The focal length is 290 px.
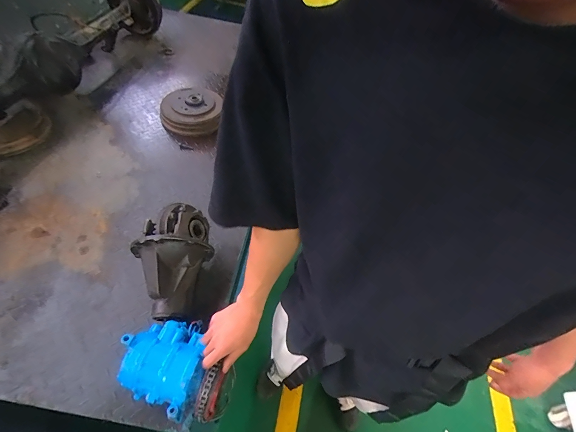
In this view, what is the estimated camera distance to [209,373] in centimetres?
56.4

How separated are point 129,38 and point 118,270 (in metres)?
1.504

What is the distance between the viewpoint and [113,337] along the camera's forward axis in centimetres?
71.0

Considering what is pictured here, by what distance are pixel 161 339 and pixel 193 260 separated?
0.184 metres

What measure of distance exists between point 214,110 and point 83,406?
106.4 centimetres

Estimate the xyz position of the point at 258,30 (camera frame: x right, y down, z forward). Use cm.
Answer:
(-2.1, -13.5, 21.3)

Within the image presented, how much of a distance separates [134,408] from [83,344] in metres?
0.203

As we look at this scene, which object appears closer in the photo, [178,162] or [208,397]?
[208,397]

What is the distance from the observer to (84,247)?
33.67 inches

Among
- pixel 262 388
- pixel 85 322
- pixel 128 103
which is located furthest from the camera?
pixel 128 103

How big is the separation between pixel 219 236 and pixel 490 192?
2.506ft

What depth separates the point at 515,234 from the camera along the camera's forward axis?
23.8 centimetres

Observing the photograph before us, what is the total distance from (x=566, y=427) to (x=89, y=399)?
188.4cm

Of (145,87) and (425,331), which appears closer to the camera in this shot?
(425,331)

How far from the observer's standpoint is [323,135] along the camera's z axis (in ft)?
0.793

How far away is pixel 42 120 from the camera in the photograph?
3.648 feet

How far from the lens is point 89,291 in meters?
0.782

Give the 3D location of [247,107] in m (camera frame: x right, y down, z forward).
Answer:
(-0.037, -0.099, 0.269)

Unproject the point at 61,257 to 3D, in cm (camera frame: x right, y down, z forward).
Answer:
(-63.8, 11.8, 82.8)

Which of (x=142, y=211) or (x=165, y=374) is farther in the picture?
(x=142, y=211)

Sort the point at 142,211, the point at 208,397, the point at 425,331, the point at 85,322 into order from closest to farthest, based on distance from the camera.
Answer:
the point at 425,331 → the point at 208,397 → the point at 85,322 → the point at 142,211

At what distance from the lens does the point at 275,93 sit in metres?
0.251

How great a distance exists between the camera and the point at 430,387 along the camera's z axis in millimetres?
423
